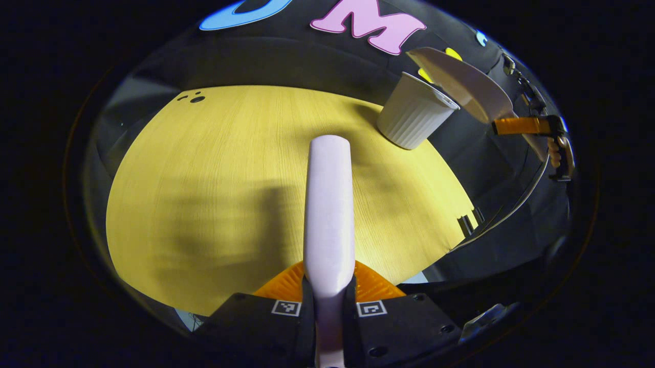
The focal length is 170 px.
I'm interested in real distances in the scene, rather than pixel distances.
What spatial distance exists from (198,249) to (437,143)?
3.225 feet

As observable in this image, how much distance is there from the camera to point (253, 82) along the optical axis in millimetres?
392

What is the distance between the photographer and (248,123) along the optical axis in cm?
29.0

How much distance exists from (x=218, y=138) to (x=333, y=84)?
442mm

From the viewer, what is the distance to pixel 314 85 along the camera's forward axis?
0.46 m

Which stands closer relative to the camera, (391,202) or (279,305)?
(279,305)

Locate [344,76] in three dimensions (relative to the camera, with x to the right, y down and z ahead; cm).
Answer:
(5.9, -43.0, 44.1)

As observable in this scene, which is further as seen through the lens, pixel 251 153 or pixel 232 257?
pixel 251 153

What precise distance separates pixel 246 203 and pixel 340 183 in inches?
5.66

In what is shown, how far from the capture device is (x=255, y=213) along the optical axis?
0.20m

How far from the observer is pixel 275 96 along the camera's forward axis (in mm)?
388

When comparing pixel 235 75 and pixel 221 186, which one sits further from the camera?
pixel 235 75

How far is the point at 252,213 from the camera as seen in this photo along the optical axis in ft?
0.64

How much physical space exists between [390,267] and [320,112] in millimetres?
425

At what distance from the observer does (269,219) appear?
0.650ft

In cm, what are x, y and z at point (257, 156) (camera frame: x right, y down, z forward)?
(-11.5, -5.7, 24.8)

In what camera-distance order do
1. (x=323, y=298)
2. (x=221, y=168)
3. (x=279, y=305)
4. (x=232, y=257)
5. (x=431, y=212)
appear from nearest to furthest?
(x=279, y=305) → (x=323, y=298) → (x=232, y=257) → (x=221, y=168) → (x=431, y=212)

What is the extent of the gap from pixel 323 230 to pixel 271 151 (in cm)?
21.0

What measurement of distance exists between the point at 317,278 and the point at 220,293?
0.14 m

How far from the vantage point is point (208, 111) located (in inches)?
11.03

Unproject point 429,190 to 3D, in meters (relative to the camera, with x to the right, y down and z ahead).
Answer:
(0.251, 0.010, 0.348)

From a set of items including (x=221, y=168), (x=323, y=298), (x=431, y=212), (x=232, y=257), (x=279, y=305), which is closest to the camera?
(x=279, y=305)

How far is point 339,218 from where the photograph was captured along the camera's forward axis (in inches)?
4.28
